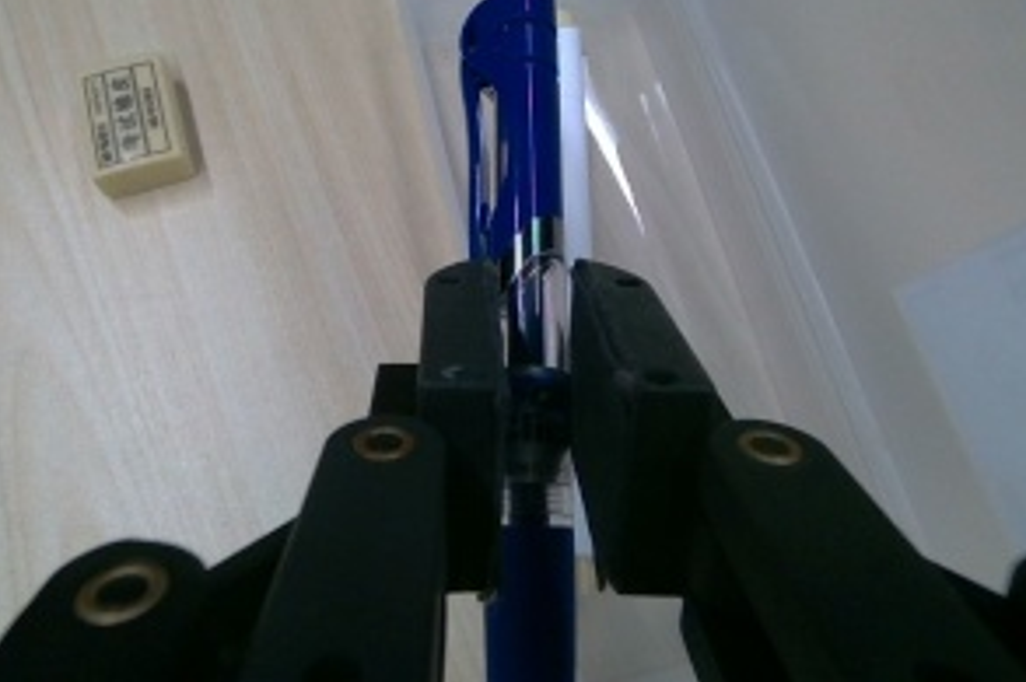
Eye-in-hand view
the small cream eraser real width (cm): 2
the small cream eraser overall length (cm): 3
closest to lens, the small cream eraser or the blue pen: blue pen
